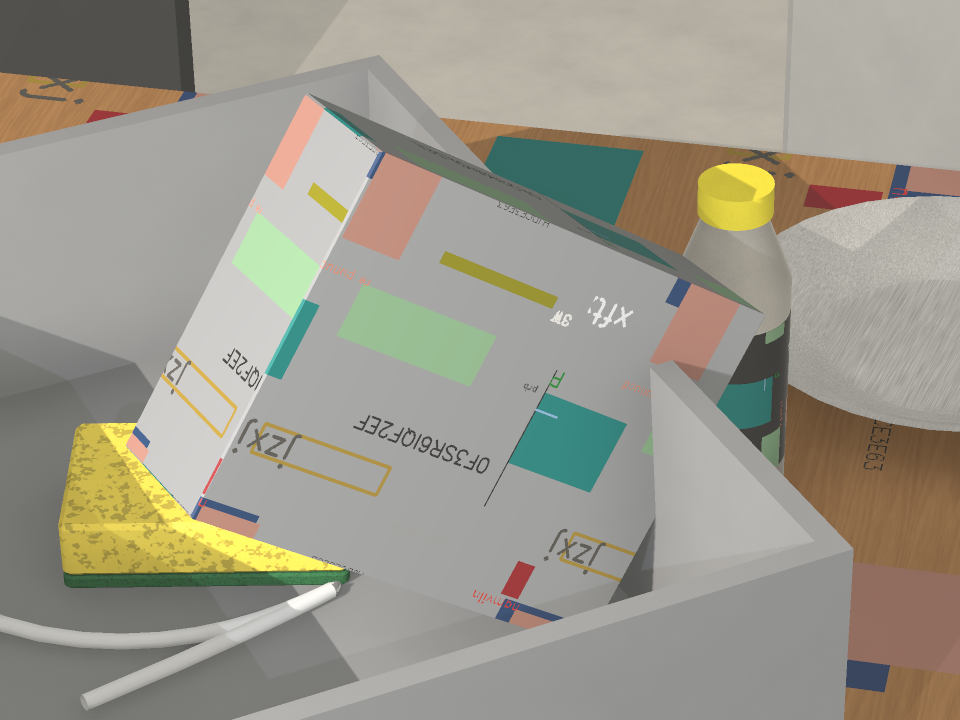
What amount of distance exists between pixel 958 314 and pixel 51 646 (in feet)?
1.446

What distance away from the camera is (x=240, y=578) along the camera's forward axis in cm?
129.2

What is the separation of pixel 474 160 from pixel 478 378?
187 mm

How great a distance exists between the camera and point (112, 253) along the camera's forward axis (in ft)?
4.586

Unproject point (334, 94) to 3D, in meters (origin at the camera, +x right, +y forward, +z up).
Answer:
(-0.062, 1.407, 0.114)

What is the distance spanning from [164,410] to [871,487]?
1.072 ft

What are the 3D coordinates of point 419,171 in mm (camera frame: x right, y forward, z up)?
(-21, 1128, 65)

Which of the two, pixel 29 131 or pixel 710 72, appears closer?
pixel 29 131

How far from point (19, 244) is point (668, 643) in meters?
0.404

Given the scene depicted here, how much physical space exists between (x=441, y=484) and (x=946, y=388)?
0.306 metres

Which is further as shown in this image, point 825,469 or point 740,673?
point 825,469

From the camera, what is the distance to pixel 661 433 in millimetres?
1216

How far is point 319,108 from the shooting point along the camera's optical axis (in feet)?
3.793

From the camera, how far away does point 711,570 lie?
1.205 metres

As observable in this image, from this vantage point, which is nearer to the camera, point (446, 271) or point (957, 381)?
point (446, 271)

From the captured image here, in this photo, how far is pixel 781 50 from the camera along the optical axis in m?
3.063

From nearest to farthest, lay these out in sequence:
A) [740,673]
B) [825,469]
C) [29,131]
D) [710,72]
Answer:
1. [740,673]
2. [825,469]
3. [29,131]
4. [710,72]

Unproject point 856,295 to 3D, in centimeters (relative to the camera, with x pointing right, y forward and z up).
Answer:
(16.8, 146.5, 2.9)

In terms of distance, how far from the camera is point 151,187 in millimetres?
1390

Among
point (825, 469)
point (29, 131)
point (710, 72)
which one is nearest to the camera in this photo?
point (825, 469)

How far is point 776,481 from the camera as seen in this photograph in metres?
1.148

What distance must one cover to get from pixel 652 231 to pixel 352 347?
0.403 meters

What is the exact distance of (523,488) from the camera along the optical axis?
3.953 ft
